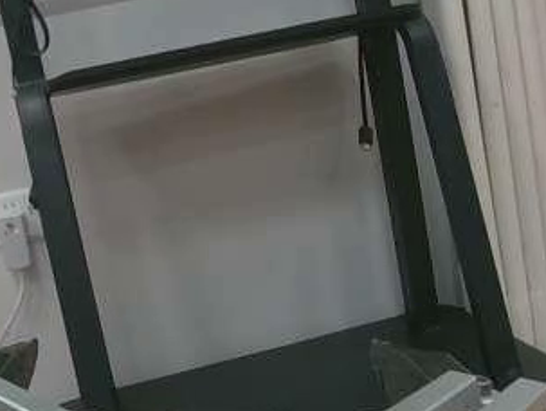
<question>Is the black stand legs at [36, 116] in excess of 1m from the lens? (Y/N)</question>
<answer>N</answer>
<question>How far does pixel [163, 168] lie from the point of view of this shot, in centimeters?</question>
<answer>113.9</answer>
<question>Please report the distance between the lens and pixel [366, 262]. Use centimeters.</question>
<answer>125.2</answer>
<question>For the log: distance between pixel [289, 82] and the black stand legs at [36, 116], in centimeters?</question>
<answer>46.7</answer>
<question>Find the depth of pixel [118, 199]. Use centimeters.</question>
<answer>112.8</answer>
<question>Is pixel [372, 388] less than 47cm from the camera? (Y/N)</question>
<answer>N</answer>
